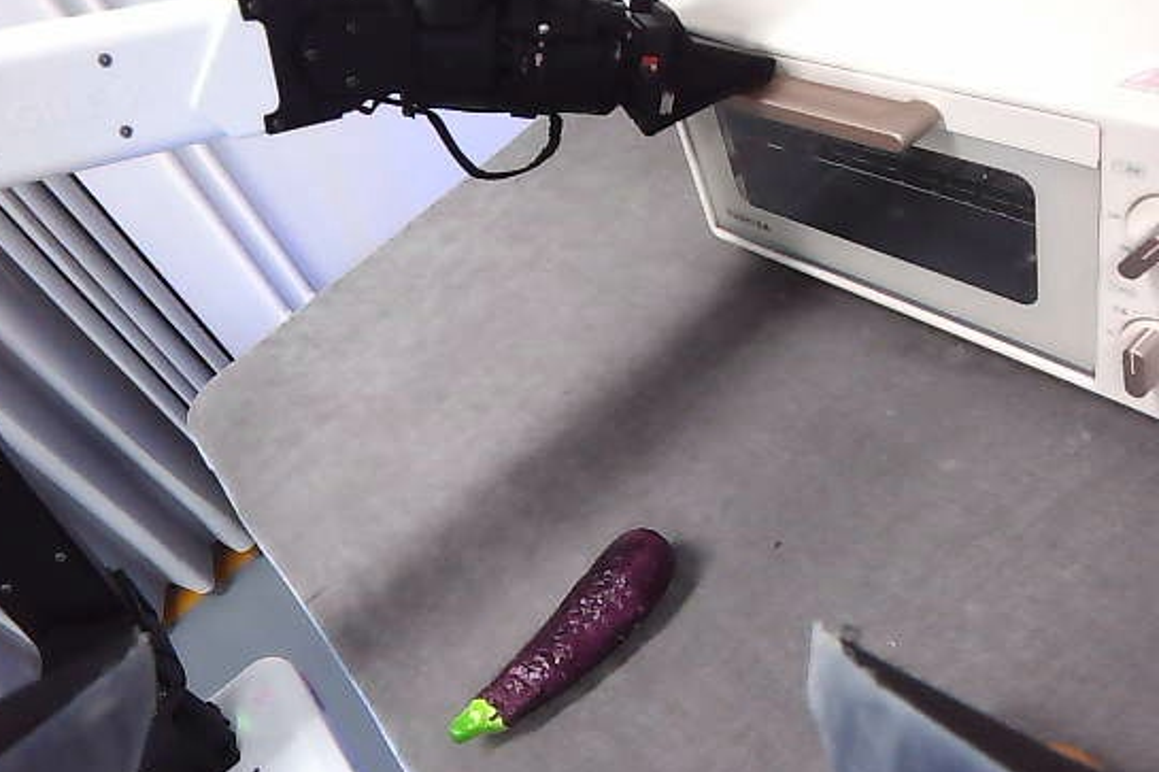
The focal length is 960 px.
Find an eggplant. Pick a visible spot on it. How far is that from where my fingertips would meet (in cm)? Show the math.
Where the fingertips would meet: at (494, 658), depth: about 13.4 cm
Eggplant: at (568, 628), depth: about 55.5 cm
Forward = object depth - fingertip depth = 55.5 - 13.4 = 42.1 cm
Right of the fingertips: about 4.3 cm
Down from the fingertips: about 6.4 cm
Distance = sqrt(forward^2 + right^2 + down^2) = sqrt(42.1^2 + 4.3^2 + 6.4^2) = 42.8 cm
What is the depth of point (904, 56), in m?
0.464
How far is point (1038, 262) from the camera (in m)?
0.484
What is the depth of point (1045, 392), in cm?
56.0
